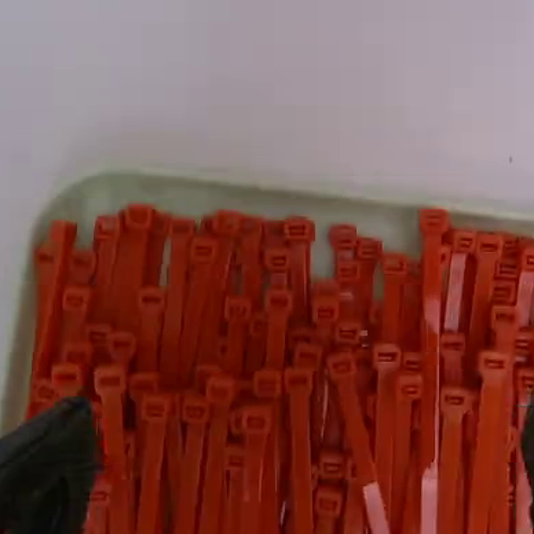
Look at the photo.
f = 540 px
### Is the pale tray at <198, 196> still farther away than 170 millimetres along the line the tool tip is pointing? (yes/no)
No.

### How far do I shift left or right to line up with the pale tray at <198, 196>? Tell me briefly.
Close to 40 millimetres left.

